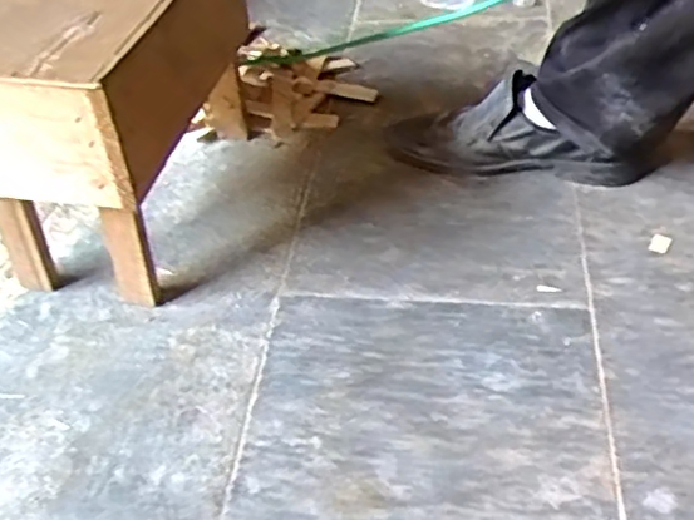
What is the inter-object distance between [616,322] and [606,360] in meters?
0.050

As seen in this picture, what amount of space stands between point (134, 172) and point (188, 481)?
0.264 meters

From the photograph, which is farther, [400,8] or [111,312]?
[400,8]

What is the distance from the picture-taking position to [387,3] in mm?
1190

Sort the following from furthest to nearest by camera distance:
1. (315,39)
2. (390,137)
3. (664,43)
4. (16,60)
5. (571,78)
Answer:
(315,39), (390,137), (571,78), (664,43), (16,60)

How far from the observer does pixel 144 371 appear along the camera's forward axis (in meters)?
0.709

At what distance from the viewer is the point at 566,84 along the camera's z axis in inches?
30.23

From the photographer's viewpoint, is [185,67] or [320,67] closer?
[185,67]

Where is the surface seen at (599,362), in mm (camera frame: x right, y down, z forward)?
(221, 90, 674)

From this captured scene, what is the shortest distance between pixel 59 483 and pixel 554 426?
0.415m

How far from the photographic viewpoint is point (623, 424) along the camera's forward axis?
0.632 metres

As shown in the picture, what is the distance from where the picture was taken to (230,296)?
766mm

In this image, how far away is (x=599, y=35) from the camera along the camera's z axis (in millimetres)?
718

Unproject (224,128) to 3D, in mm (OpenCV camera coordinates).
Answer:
(-157, -168, 957)

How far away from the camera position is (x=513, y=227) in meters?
0.823

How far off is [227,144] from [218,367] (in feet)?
1.196

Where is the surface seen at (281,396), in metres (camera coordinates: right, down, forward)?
(-0.058, 0.121, 0.674)

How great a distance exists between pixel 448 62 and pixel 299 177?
0.321 meters

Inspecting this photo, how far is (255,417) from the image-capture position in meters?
0.660

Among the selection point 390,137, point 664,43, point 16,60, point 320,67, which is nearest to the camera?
point 16,60

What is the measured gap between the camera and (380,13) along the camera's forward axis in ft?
3.858

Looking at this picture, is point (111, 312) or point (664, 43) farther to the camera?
point (111, 312)

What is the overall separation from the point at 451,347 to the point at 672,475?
0.206 metres
